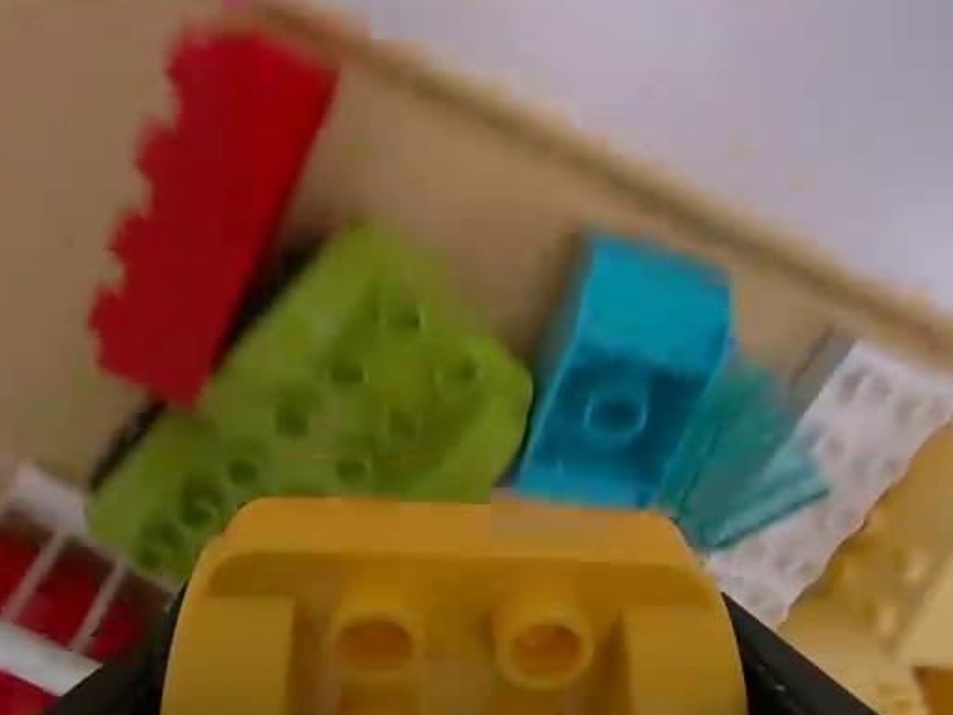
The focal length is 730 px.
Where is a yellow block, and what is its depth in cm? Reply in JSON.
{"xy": [459, 637], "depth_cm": 7.3}
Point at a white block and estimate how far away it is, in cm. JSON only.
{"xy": [851, 462], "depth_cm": 17.3}
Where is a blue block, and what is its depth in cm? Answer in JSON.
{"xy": [627, 370], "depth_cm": 14.4}
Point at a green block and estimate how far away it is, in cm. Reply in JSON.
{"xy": [366, 370], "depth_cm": 14.3}
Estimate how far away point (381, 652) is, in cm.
7.1
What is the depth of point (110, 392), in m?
0.167
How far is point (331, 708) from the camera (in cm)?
7.4
